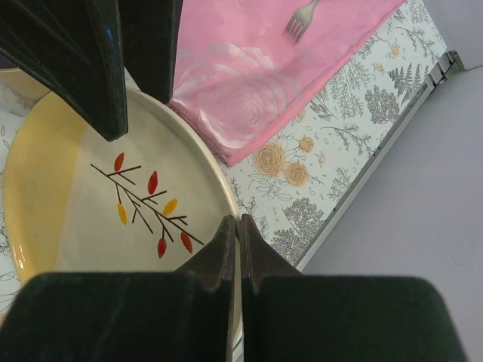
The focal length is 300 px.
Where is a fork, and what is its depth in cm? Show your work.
Pixel: (300, 20)
Edge pixels: (293, 13), (310, 22)
Size in pixels = √((310 - 293)² + (22 - 13)²) = 19 px
Real size ≈ 2.3 cm
Depth = focal length × real size / size in pixels = 300 × 2.3 / 19 = 36.3 cm
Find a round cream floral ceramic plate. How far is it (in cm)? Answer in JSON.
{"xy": [136, 201], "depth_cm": 17.3}
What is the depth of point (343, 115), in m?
0.38
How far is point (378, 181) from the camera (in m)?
0.42
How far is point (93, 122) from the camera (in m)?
0.13
